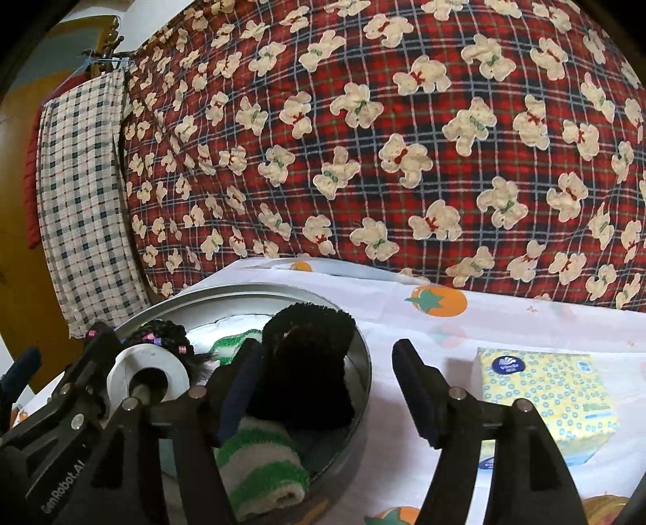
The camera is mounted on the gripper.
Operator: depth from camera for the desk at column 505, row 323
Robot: 26 centimetres
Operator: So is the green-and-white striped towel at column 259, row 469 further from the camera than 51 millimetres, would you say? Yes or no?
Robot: yes
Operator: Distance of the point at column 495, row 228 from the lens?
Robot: 28 centimetres
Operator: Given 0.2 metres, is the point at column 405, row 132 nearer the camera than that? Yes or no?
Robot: no
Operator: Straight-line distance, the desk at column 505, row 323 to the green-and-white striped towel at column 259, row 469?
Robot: 33 centimetres
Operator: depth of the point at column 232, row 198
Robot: 47 centimetres
